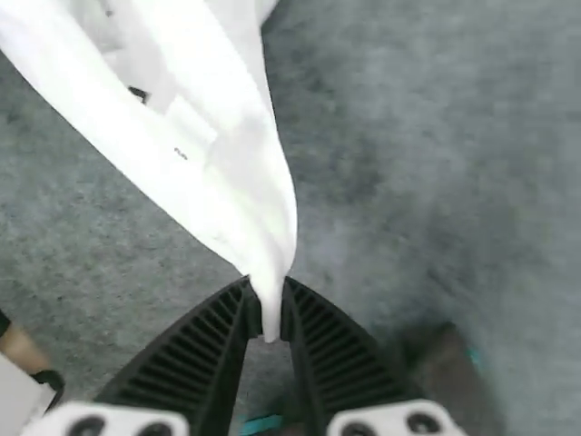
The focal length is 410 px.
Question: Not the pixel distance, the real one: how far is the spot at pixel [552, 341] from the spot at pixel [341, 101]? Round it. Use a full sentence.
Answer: In the real scene, the spot at pixel [552, 341] and the spot at pixel [341, 101] are separated by 9 inches, point to point.

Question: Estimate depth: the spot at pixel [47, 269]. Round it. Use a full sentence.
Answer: The distance from the camera to the spot at pixel [47, 269] comes out to 9 inches.

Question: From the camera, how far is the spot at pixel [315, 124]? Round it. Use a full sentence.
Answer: Along the camera's viewing axis, the spot at pixel [315, 124] is 8 inches out.

